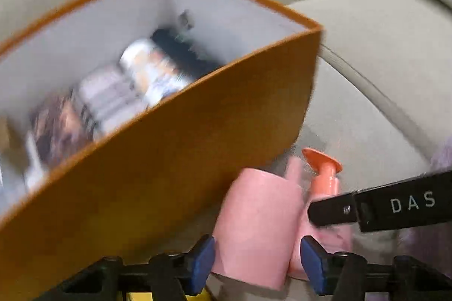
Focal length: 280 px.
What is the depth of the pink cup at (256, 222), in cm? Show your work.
True size ≈ 6.6 cm
Endpoints: (242, 281), (269, 173)
Apparent size = √((269 - 242)² + (281 - 173)²) = 111 px
Depth = focal length · true size / apparent size = 280 · 6.6 / 111 = 16.6 cm
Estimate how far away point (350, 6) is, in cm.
37.7
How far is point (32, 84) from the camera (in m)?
0.20
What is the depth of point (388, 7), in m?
0.38
